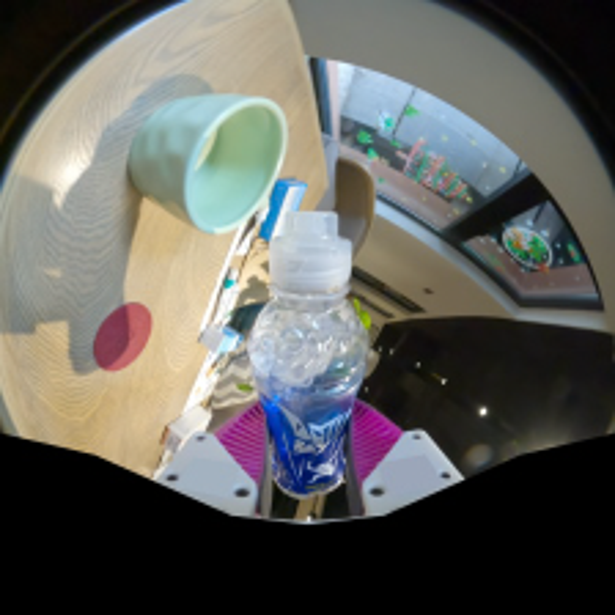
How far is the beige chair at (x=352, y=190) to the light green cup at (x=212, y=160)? Approximately 1.226m
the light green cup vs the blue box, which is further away The blue box
